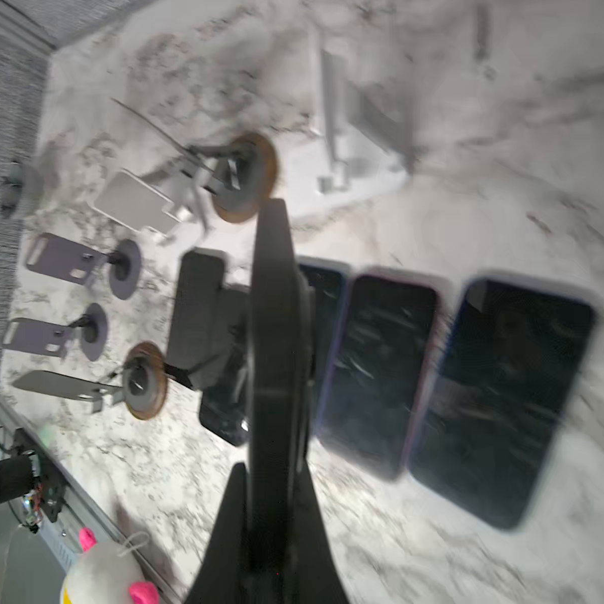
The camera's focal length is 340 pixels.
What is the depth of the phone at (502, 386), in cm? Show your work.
True span ≈ 14.4 cm
Edges: (461, 507), (535, 290)
Apparent span = √((535 - 461)² + (507 - 290)²) = 229 px
Distance = focal length · true span / apparent span = 340 · 14.4 / 229 = 21.4 cm
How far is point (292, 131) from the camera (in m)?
0.34
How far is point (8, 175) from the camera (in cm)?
67.3
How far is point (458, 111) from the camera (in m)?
0.26
